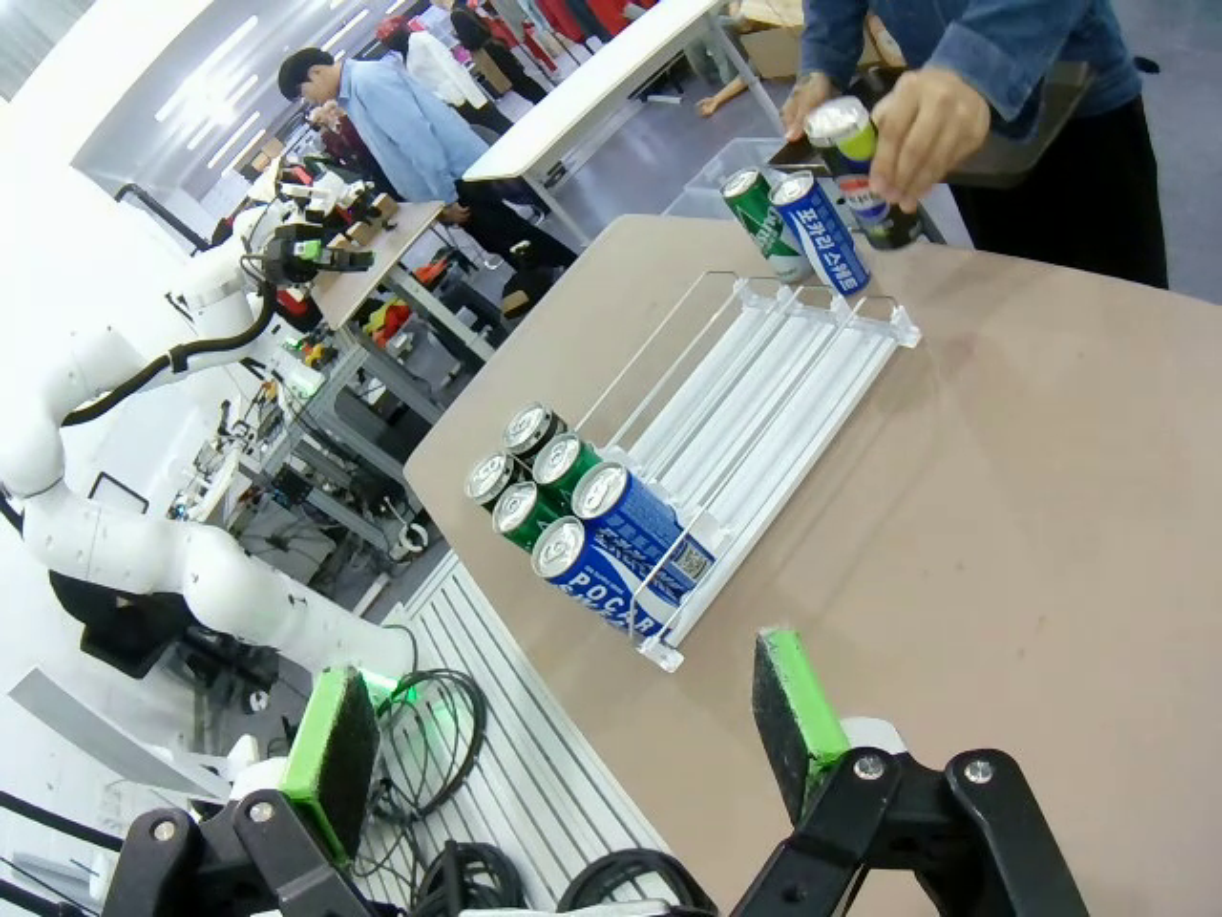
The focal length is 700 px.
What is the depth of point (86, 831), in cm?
47.1
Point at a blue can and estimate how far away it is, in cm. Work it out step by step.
Pixel: (634, 524)
Edges: (616, 557), (663, 502)
Size in pixels = sqrt((663 - 616)^2 + (557 - 502)^2) = 72 px
True size ≈ 5.6 cm
Depth = focal length * true size / size in pixels = 700 * 5.6 / 72 = 54.4 cm
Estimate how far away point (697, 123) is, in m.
3.39
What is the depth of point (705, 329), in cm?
80.9
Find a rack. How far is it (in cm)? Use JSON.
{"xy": [745, 409], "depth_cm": 68.0}
